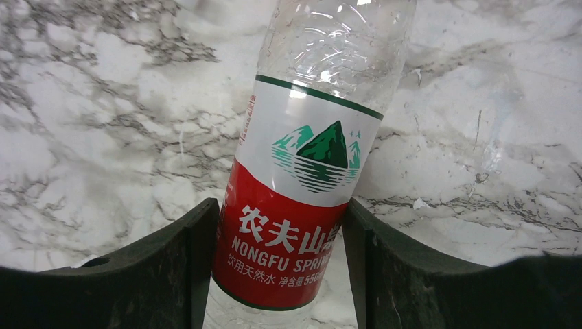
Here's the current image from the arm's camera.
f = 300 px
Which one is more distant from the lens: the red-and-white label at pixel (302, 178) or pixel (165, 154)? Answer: Pixel (165, 154).
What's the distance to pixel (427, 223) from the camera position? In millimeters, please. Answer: Approx. 208 mm.
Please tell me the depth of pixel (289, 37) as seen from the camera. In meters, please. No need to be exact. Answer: Approx. 0.11 m.
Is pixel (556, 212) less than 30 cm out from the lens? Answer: Yes.
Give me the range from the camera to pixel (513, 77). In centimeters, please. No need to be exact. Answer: Approx. 19 cm.
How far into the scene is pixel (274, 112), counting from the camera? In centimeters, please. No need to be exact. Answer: Approx. 11 cm.
